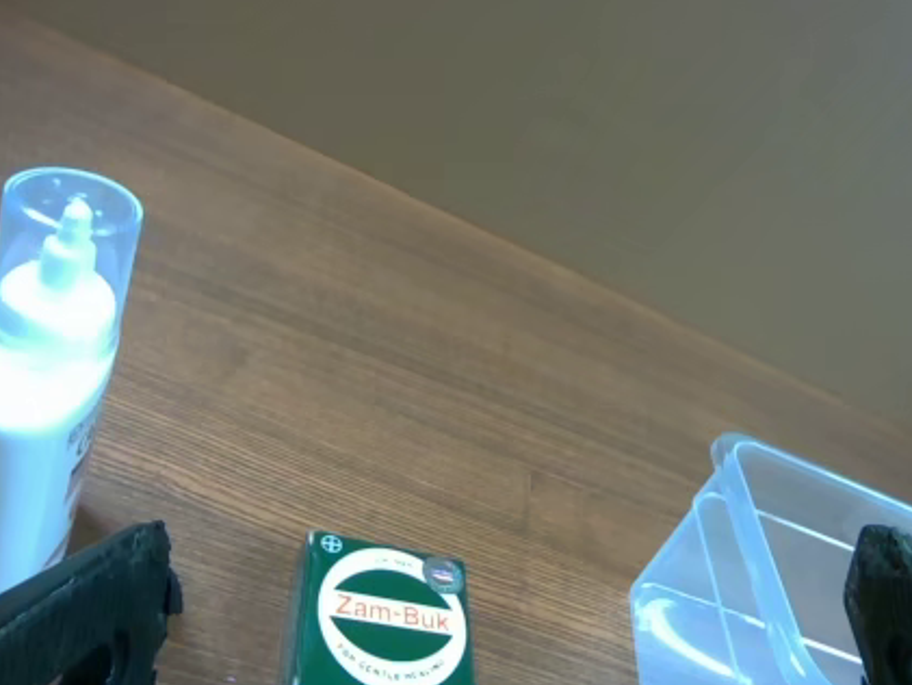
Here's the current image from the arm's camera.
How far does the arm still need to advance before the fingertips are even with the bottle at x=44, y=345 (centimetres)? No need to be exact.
7 centimetres
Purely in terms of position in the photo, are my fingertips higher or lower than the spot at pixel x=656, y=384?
lower
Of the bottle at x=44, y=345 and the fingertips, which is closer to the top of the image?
the bottle at x=44, y=345
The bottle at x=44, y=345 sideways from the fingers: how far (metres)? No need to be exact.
left 0.11 metres
